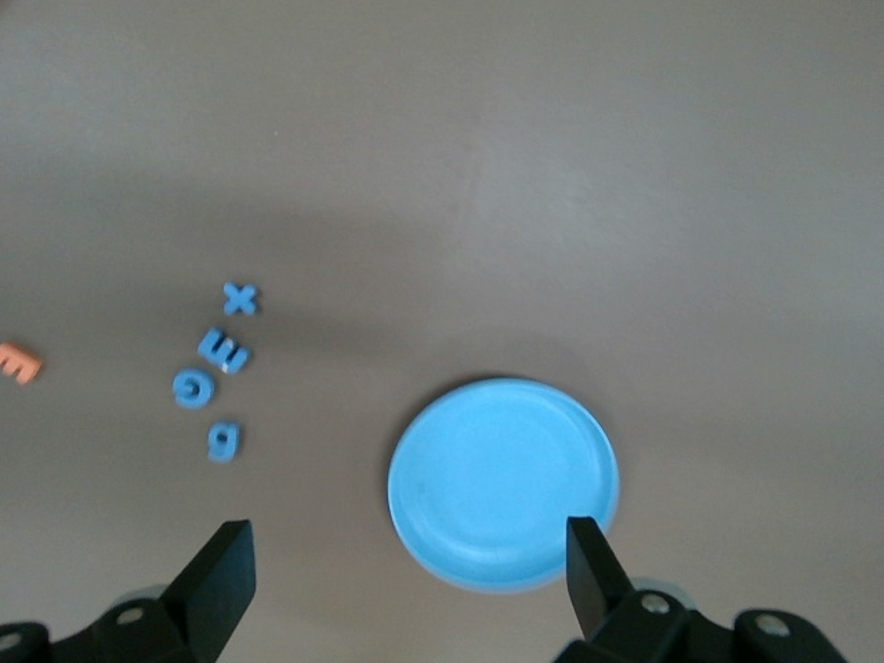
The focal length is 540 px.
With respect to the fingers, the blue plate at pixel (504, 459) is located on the right.
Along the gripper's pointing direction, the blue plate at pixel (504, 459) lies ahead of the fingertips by 30.2 centimeters.
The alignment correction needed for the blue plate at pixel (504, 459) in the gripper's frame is 6.7 centimeters right and 8.7 centimeters down.
